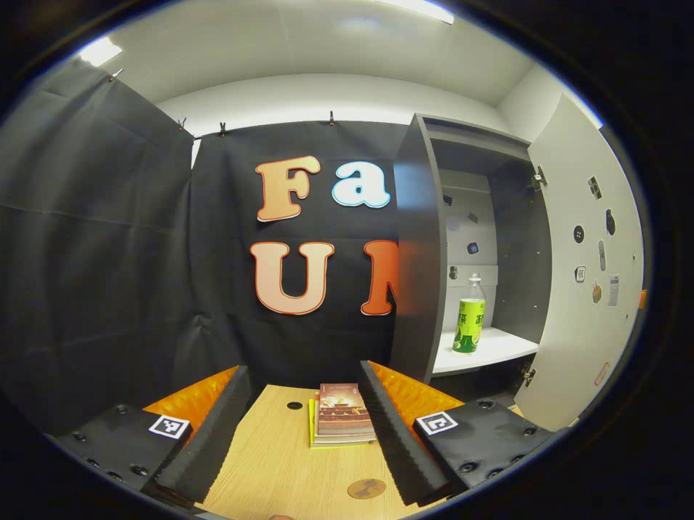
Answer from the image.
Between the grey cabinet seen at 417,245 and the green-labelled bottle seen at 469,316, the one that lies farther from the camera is the grey cabinet.
